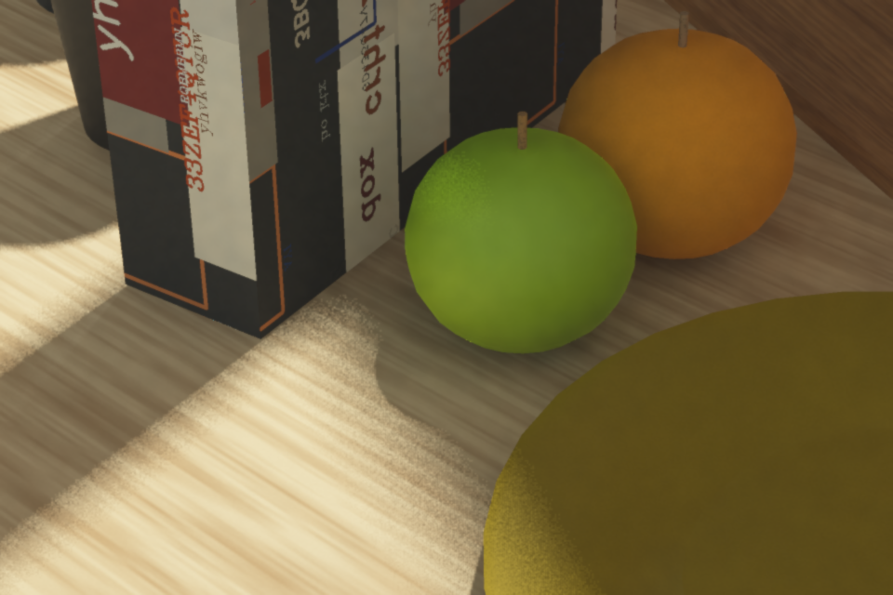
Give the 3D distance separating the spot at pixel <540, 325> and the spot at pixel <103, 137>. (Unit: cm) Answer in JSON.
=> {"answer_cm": 18.9}
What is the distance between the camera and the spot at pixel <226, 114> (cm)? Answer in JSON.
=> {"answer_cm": 53.2}
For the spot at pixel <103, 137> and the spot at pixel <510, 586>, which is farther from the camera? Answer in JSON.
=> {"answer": "spot at pixel <103, 137>"}
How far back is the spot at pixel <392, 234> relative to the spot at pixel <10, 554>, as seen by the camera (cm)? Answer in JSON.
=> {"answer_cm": 11.5}
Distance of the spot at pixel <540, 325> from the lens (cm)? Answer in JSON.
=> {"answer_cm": 53.6}
